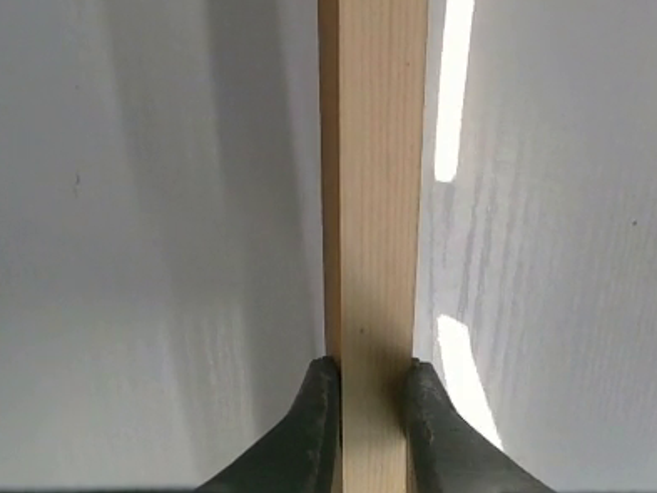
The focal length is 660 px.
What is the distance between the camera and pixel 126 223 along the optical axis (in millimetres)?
154

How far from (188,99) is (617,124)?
106mm

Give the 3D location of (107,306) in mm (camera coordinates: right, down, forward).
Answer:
(-52, 14, 159)

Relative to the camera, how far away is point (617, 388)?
0.191 m

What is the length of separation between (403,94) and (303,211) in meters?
0.051

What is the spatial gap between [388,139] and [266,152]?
0.045 m

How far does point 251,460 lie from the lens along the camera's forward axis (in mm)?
90

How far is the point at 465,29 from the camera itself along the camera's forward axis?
0.153 m

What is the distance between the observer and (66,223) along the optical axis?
0.151 meters

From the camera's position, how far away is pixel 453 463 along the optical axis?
0.085 m

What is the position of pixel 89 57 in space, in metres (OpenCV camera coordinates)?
(-0.049, -0.039, 0.142)

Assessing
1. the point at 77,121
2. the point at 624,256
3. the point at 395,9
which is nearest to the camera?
the point at 395,9

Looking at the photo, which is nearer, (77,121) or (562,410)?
(77,121)

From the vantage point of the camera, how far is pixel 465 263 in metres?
0.170

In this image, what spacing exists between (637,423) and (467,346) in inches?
2.69

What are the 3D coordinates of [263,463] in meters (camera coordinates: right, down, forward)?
(-0.009, 0.029, 0.088)

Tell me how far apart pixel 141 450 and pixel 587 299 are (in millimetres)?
127

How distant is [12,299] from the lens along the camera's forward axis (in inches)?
6.08

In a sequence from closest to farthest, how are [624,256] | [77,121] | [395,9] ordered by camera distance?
[395,9] < [77,121] < [624,256]

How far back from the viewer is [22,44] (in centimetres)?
14.0

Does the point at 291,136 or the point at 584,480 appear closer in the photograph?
the point at 291,136

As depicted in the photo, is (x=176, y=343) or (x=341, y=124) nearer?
(x=341, y=124)

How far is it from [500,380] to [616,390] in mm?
40
